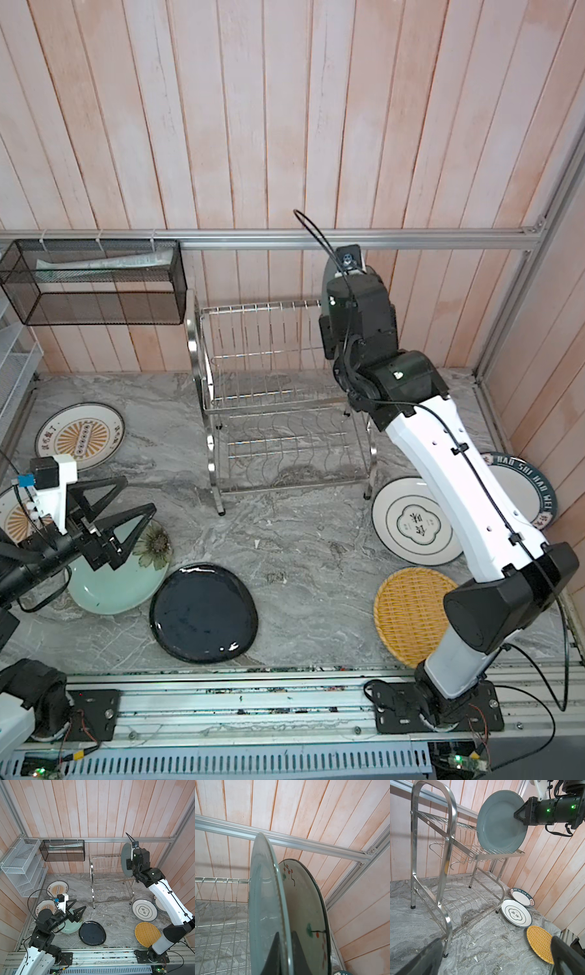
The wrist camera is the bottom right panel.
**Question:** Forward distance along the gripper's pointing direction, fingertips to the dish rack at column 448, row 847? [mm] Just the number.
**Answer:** 182

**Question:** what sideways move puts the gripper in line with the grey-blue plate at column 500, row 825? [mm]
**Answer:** 21 right

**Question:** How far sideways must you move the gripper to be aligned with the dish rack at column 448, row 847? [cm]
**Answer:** 10 left

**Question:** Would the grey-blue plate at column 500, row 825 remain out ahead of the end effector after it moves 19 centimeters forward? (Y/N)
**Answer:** Y.

